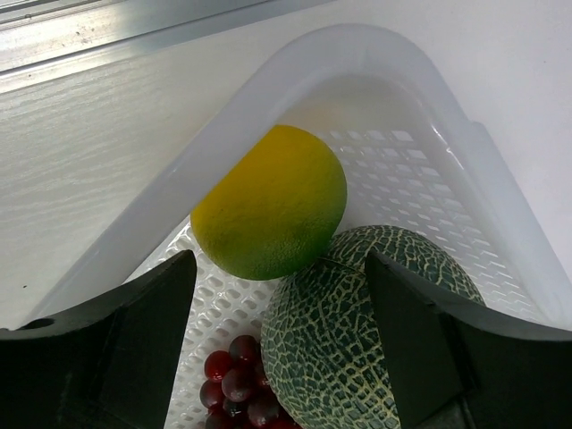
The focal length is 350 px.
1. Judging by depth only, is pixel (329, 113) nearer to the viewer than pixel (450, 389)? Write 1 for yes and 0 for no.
0
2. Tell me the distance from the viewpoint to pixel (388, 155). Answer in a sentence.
It's about 15.2 cm away.
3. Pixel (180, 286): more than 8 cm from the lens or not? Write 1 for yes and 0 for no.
1
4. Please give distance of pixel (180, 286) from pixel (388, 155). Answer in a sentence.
I get 10.1 cm.
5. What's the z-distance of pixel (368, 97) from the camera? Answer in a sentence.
It's roughly 11.8 cm from the lens.
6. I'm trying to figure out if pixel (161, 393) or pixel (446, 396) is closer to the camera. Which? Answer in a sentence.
Pixel (446, 396) is in front.
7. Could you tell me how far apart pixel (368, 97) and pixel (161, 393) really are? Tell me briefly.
Estimated: 11.7 cm.
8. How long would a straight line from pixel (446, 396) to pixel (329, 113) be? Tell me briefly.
Somewhere around 10.4 cm.
